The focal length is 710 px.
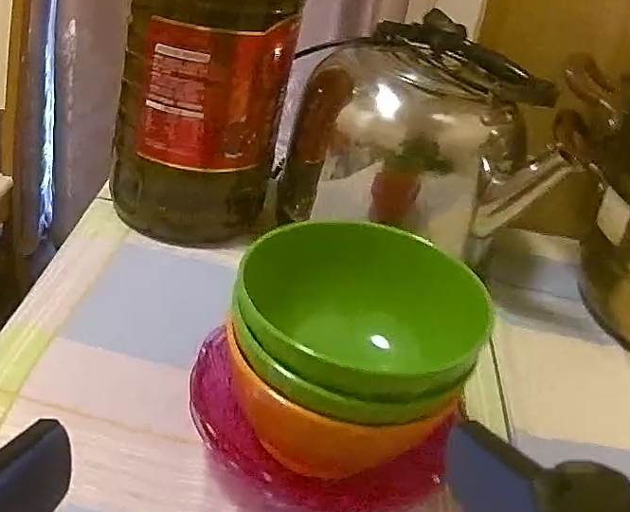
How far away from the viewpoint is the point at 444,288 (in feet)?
1.455

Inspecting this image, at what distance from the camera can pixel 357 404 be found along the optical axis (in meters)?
0.357

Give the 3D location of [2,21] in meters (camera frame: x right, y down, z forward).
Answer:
(-0.663, -0.507, 1.356)

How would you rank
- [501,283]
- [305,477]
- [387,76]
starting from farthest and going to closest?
1. [501,283]
2. [387,76]
3. [305,477]

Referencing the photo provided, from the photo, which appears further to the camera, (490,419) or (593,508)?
(490,419)

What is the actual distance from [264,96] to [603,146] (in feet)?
1.052

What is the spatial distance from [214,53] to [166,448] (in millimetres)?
319

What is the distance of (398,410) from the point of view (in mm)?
362

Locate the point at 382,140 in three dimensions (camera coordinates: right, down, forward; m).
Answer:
(0.057, -0.096, 0.586)

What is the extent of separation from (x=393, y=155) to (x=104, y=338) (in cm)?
27.6

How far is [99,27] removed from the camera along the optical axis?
163.8 centimetres

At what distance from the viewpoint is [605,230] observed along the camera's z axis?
2.104 ft

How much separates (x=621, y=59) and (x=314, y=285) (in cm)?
44.7

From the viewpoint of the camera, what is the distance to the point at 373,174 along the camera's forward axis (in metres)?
0.592

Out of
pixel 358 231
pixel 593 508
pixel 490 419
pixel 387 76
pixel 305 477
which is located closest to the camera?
pixel 593 508

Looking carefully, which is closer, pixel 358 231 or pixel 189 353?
pixel 358 231

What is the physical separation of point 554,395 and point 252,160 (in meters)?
0.340

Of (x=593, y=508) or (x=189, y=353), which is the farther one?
(x=189, y=353)

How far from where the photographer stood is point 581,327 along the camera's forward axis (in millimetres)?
669

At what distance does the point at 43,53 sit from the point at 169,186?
4.032 feet

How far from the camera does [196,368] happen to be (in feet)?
1.474

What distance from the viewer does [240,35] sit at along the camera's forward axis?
56.7 cm

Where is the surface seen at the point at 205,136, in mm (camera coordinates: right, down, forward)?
(-95, -105, 607)
